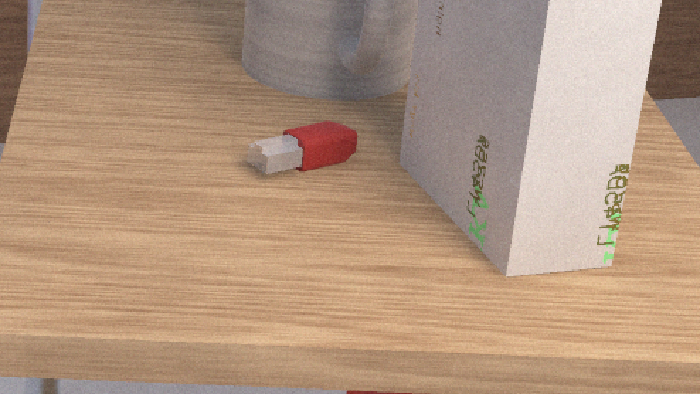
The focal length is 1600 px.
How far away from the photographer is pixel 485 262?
0.502m

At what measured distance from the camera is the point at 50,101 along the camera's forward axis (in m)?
0.587

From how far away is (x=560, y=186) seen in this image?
19.11 inches

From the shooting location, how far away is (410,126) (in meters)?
0.552

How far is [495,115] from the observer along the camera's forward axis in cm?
49.2

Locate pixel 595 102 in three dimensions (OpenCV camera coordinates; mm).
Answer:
(72, -28, 477)

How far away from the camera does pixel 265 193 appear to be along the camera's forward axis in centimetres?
53.3

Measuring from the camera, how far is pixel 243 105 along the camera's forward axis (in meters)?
0.601

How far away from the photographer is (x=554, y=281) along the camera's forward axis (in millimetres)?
495

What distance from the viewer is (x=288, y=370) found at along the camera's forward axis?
0.447 metres
